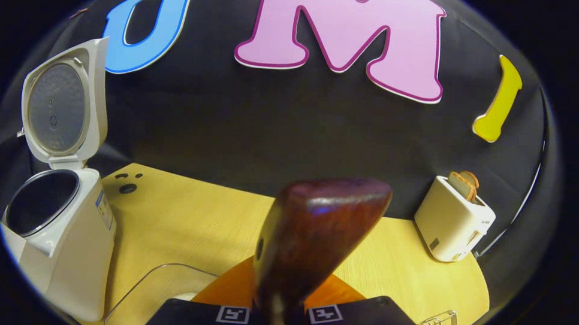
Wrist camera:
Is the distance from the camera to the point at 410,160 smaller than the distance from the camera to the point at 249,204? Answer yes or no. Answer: Yes.
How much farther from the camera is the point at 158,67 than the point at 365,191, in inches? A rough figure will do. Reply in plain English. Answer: 8 inches more distance.
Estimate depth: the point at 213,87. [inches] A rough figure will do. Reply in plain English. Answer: 12 inches.
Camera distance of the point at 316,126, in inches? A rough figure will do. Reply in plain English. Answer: The point at 316,126 sits about 13 inches away.
